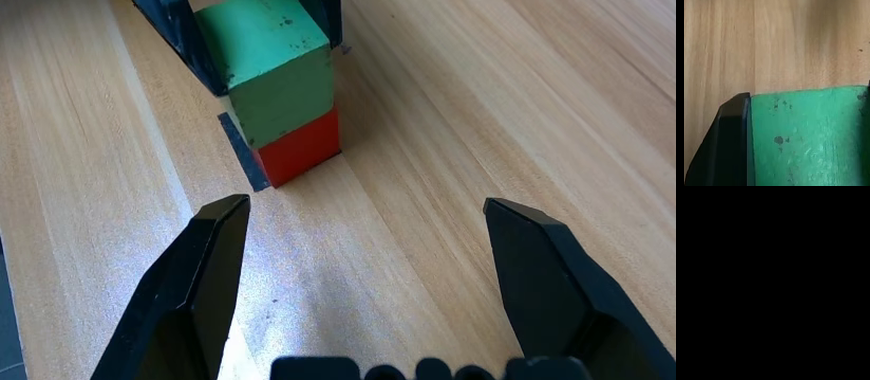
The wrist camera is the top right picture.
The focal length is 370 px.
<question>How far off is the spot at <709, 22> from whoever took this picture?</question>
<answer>Its depth is about 22.2 cm.</answer>
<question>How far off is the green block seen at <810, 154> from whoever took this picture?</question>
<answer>Its depth is about 11.4 cm.</answer>
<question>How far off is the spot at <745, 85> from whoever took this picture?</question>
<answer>Its depth is about 20.9 cm.</answer>
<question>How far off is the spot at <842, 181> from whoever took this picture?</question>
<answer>Its depth is about 11.2 cm.</answer>
